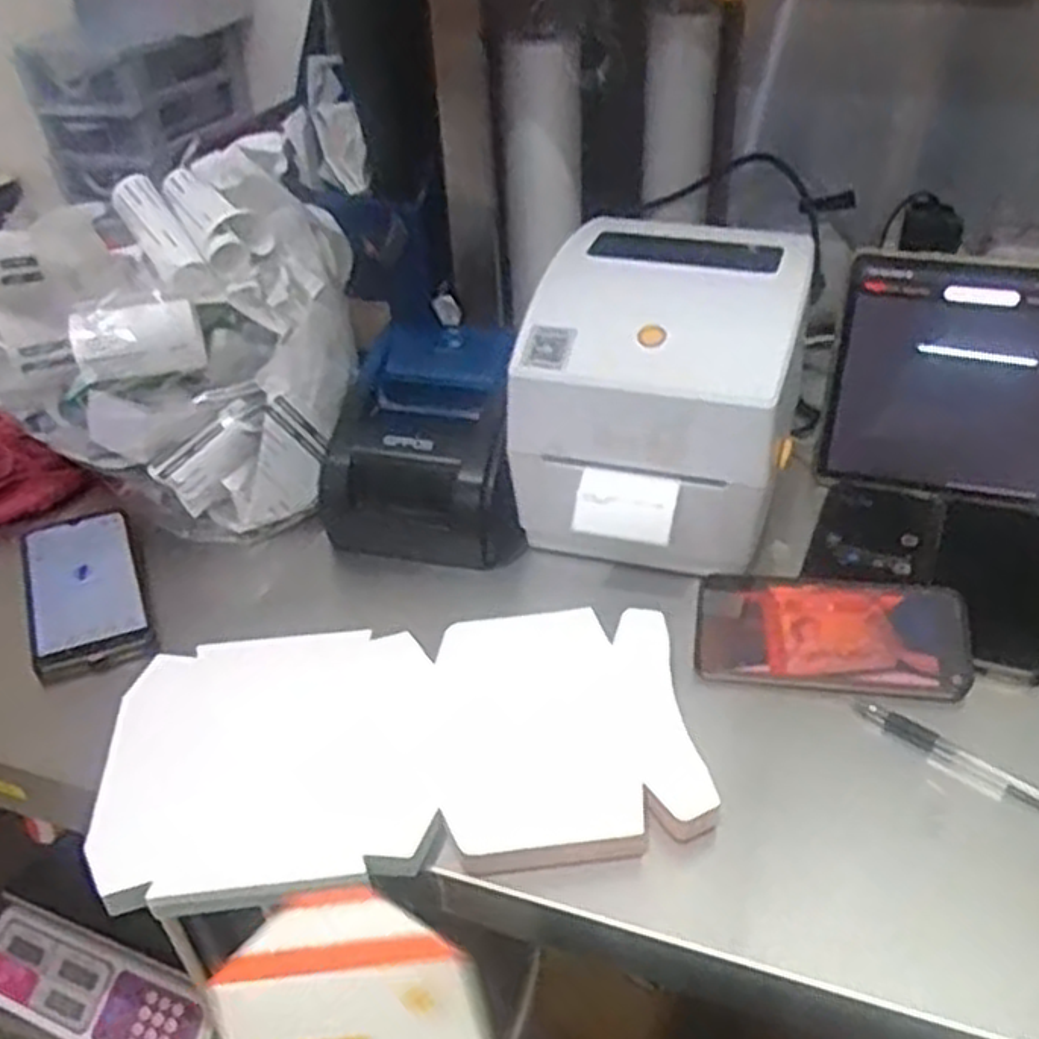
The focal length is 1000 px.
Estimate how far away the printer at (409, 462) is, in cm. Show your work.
Edge pixels: (422, 327), (422, 563)
Physical span ≈ 17.1 cm
Span in the image = 563 − 327 = 236 px
Depth = focal length × physical span / span in the image = 1000 × 17.1 / 236 = 72.5 cm
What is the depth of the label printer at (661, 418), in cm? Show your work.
Edge pixels: (659, 219), (659, 570)
Physical span ≈ 24.0 cm
Span in the image = 570 − 219 = 351 px
Depth = focal length × physical span / span in the image = 1000 × 24.0 / 351 = 68.4 cm
